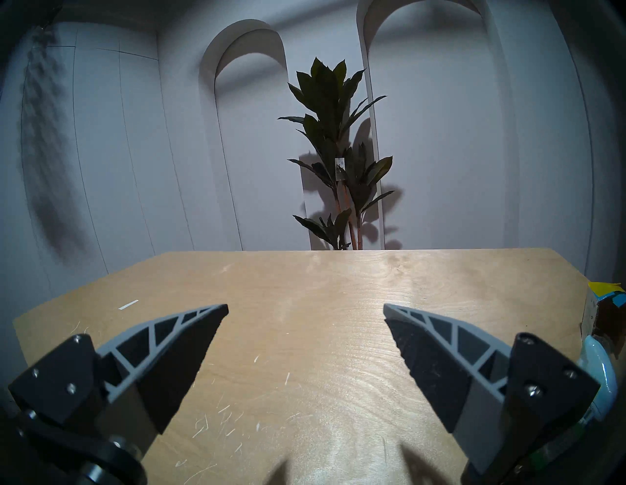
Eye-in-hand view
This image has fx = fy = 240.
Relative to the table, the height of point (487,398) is 133 millimetres.
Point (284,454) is 0 millimetres above the table.
